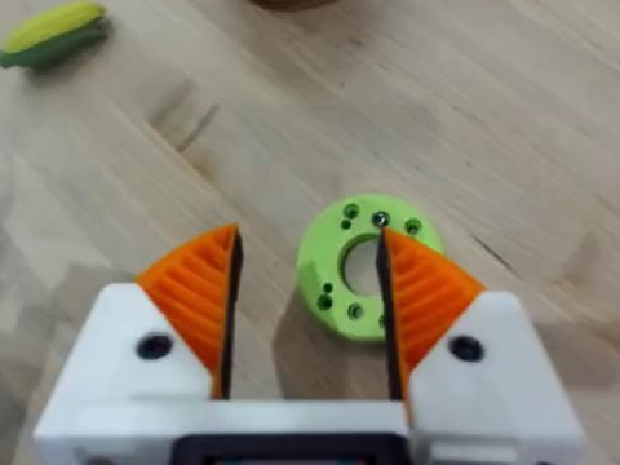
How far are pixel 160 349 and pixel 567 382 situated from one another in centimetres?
23.1

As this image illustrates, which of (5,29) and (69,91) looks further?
(5,29)

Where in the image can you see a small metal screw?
(380, 220)

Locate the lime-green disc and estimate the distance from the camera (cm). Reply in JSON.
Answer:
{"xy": [328, 304], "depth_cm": 28.9}

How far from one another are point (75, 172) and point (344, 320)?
9.59 inches

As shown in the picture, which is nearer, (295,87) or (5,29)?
(295,87)

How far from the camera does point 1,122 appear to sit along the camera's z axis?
0.395 meters

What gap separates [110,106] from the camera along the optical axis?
377 mm

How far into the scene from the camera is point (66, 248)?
1.145 feet

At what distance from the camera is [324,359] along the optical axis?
29.2 centimetres

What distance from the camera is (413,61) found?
1.103 feet

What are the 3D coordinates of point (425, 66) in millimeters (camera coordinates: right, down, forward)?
(81, -117, 333)

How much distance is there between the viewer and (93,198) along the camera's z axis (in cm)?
35.6

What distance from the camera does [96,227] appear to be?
34.9cm

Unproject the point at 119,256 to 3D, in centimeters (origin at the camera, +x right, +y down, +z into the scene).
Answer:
(-13.8, 1.7, 33.9)

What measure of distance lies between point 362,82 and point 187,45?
0.486ft

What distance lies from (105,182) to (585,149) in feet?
1.098

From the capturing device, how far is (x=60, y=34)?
1.218 feet

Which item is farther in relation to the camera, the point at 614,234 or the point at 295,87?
the point at 295,87
